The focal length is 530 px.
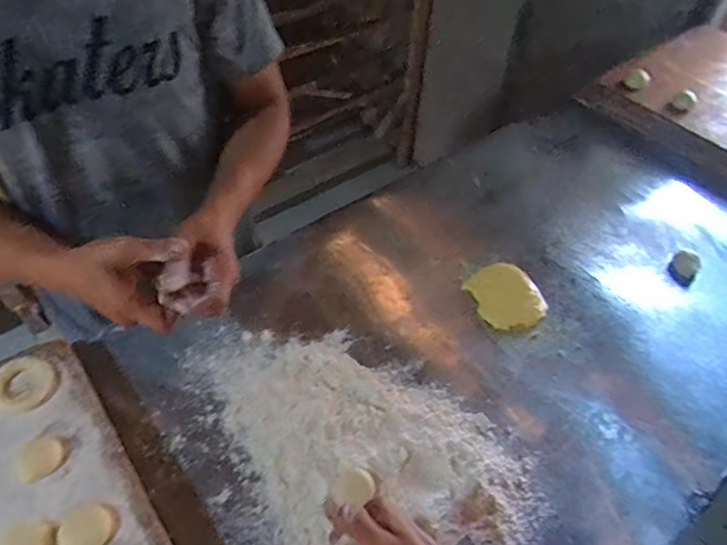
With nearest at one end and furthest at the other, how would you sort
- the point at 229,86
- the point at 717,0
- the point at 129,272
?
the point at 129,272, the point at 229,86, the point at 717,0

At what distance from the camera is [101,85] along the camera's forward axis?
0.583 meters

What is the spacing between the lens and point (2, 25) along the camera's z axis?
0.529 m

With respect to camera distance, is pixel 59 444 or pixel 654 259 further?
pixel 654 259

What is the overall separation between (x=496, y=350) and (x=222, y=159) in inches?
17.34

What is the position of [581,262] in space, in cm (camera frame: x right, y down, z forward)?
(33.8, -1.5, 82.3)

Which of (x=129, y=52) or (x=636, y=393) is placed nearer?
(x=129, y=52)

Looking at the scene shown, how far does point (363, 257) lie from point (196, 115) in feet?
1.094

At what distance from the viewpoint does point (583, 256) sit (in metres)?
0.833

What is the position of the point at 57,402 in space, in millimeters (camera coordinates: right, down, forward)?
(-341, 145, 593)

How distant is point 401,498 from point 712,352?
485 mm

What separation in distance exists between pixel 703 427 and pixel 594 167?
1.683ft

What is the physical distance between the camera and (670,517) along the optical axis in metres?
0.583

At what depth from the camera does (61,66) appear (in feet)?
1.840

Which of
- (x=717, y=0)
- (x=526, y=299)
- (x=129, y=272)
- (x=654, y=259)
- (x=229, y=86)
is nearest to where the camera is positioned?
(x=129, y=272)

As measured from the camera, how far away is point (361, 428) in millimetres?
607

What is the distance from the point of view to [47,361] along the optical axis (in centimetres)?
63.0

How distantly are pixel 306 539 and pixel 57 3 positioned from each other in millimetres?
606

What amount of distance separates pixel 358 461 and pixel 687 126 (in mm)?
932

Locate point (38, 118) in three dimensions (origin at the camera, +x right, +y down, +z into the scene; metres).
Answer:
(-0.351, -0.166, 0.573)

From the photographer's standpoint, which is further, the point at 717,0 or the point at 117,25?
the point at 717,0

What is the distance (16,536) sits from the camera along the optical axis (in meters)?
0.506

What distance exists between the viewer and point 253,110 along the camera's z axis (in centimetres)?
70.3
